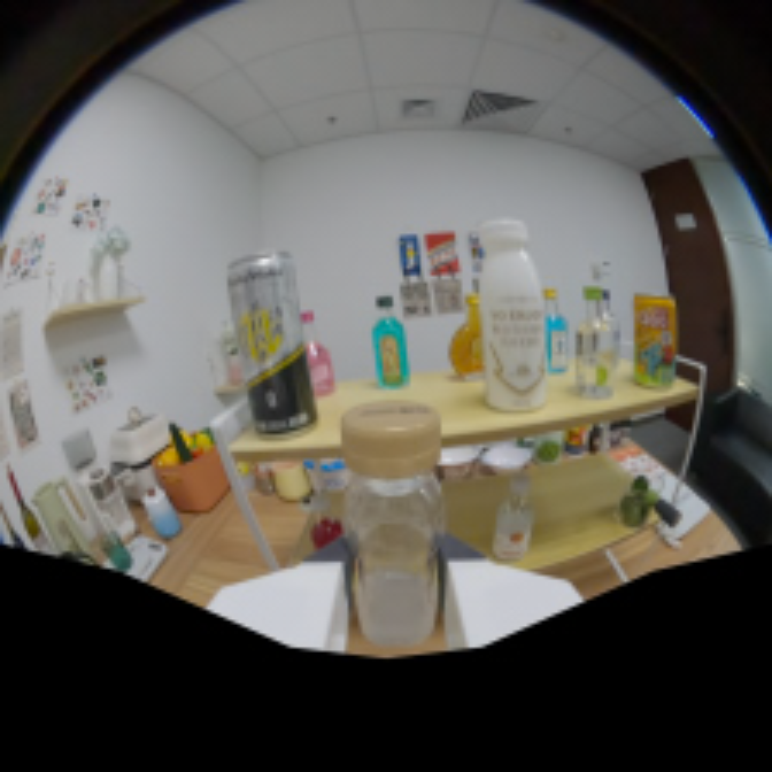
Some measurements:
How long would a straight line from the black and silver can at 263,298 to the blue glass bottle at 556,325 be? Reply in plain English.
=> The blue glass bottle at 556,325 lies at a distance from the black and silver can at 263,298 of about 29.3 centimeters.
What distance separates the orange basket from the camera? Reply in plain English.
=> The camera's distance to the orange basket comes out to 60.8 centimeters.
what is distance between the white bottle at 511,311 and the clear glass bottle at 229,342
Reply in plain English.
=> Going straight from the white bottle at 511,311 to the clear glass bottle at 229,342 covers 143.4 centimeters.
